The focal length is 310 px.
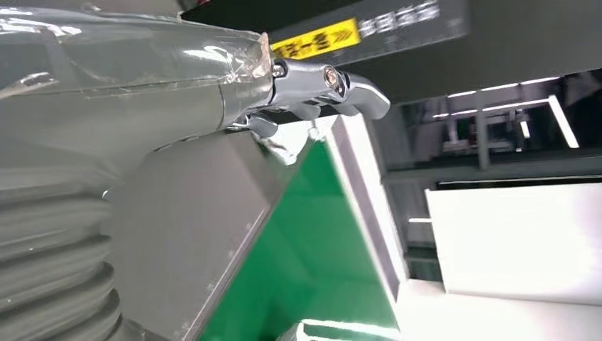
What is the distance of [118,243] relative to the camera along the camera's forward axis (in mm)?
270
